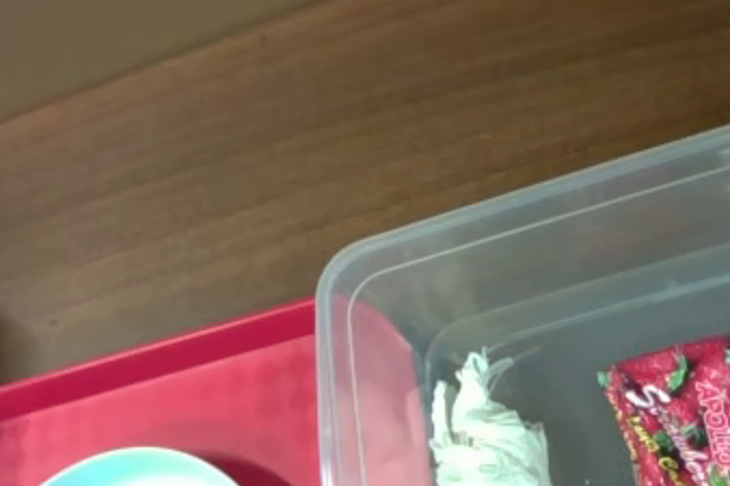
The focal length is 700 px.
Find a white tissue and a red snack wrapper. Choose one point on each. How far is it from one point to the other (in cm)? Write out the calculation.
White tissue: pixel (487, 446), depth ≈ 27.4 cm
Red snack wrapper: pixel (674, 389), depth ≈ 28.2 cm
Difference across the image ≈ 7.9 cm
Depth difference = 28.2 - 27.4 = 0.8 cm
Distance = sqrt(difference across the image^2 + depth difference^2) = sqrt(7.9^2 + 0.8^2) = 7.9 cm
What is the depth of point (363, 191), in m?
0.381
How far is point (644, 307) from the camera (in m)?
0.312
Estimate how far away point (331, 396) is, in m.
0.224
